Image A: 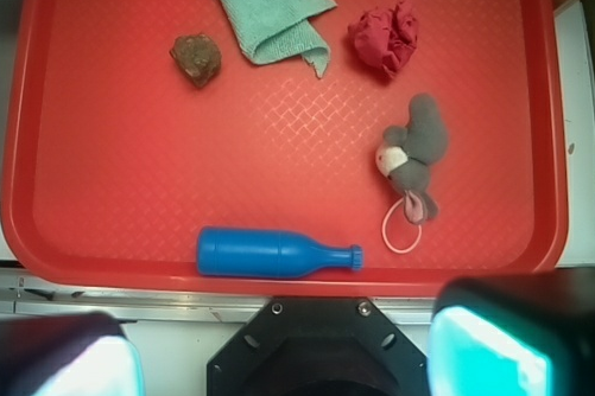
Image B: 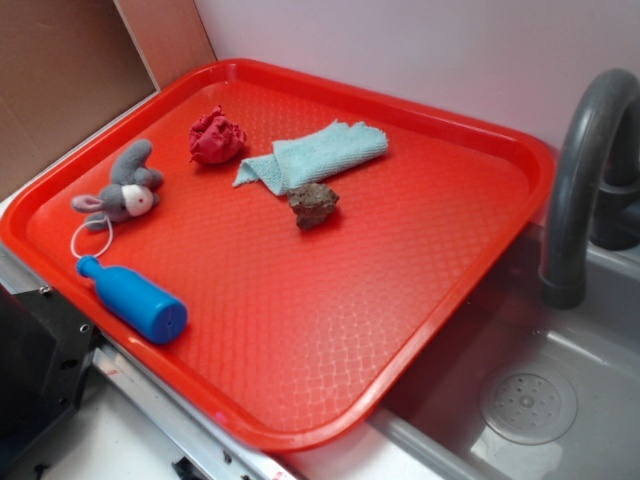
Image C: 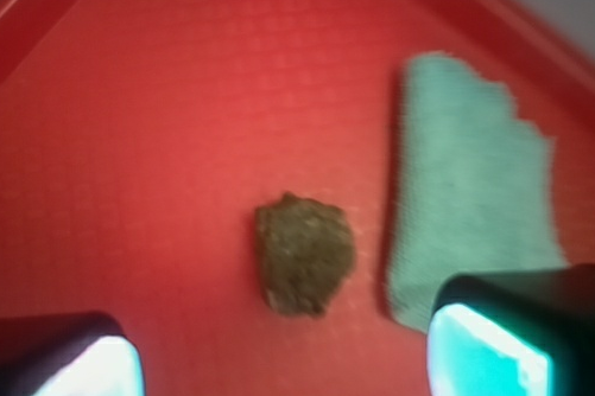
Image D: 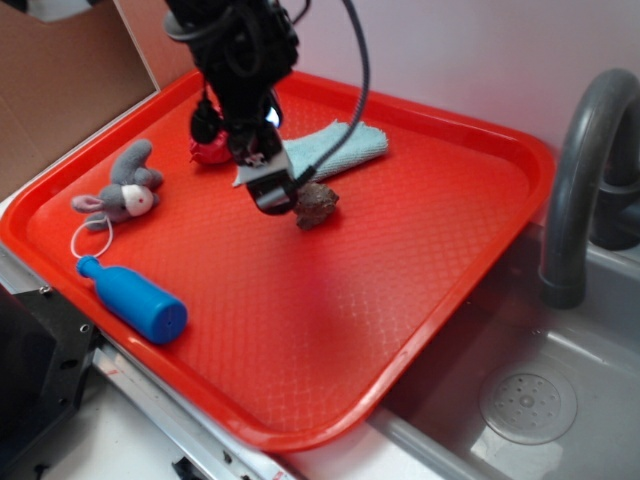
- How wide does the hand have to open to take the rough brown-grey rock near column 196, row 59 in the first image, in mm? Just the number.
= 34
